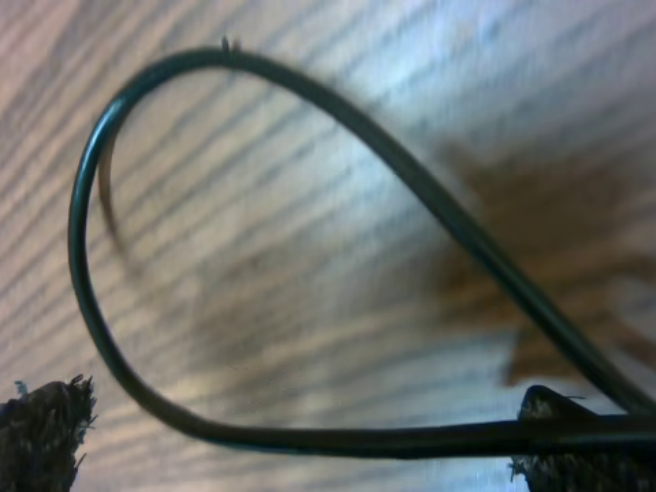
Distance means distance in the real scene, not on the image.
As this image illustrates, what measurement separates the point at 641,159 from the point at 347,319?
0.07 m

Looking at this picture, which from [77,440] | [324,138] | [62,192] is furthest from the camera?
[62,192]

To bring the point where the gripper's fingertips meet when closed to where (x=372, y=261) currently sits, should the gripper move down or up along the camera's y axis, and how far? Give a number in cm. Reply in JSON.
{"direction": "up", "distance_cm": 3.0}

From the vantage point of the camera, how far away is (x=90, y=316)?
148mm

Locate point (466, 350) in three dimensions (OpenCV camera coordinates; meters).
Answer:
(0.035, 0.026, 0.113)

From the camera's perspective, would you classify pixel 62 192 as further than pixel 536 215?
Yes

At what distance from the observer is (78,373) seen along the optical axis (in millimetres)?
158

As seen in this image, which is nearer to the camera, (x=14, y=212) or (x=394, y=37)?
(x=394, y=37)

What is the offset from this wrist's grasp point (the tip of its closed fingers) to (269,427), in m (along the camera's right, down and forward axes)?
(-0.013, 0.021, 0.041)

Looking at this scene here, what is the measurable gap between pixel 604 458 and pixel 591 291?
4.1cm

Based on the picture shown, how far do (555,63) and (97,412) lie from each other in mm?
178

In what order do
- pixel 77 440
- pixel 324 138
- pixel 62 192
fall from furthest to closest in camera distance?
pixel 62 192, pixel 324 138, pixel 77 440

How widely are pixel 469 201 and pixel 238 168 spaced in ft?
0.20

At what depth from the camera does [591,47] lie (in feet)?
0.30

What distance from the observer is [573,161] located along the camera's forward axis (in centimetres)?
9.8

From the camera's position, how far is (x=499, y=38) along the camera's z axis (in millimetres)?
98

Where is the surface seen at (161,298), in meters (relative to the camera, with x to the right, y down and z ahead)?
(-0.053, 0.017, 0.139)

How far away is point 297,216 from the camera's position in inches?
4.71

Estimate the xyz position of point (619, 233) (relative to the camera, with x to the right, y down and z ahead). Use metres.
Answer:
(0.063, -0.003, 0.098)

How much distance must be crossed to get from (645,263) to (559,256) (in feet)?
0.05

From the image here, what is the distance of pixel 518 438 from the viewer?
0.10m

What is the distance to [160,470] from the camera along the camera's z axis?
15.4cm

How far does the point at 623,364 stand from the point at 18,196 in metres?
0.19

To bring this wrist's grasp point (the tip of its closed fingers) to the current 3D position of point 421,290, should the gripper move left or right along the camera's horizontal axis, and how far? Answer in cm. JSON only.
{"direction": "right", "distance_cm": 2.9}

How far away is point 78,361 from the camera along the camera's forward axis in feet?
0.51

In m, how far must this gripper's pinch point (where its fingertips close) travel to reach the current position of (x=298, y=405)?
0.04

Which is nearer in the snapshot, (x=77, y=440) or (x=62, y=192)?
(x=77, y=440)
